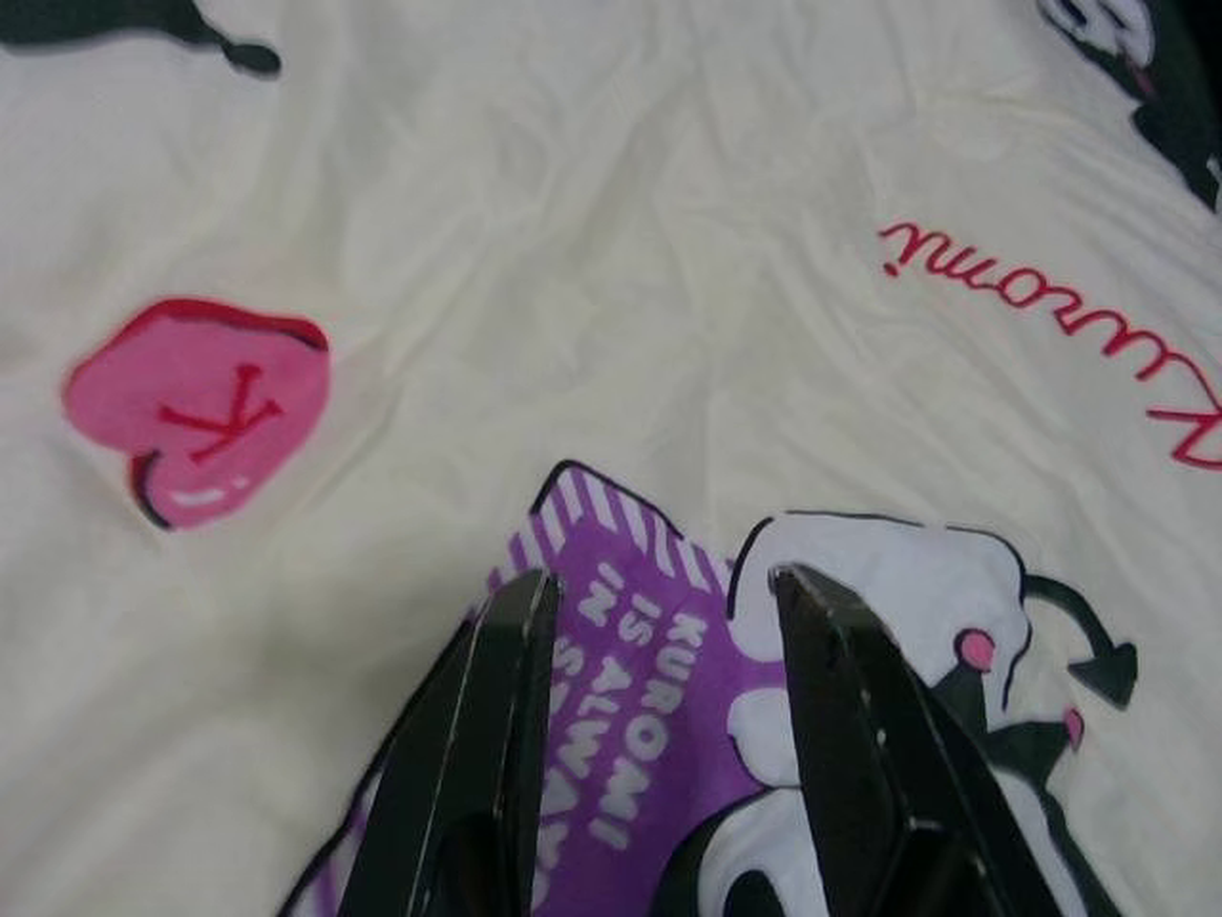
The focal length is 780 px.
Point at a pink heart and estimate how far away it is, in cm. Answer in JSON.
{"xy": [191, 405], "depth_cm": 17.0}
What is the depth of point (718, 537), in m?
0.185
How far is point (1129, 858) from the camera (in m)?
0.168
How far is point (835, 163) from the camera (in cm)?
28.4
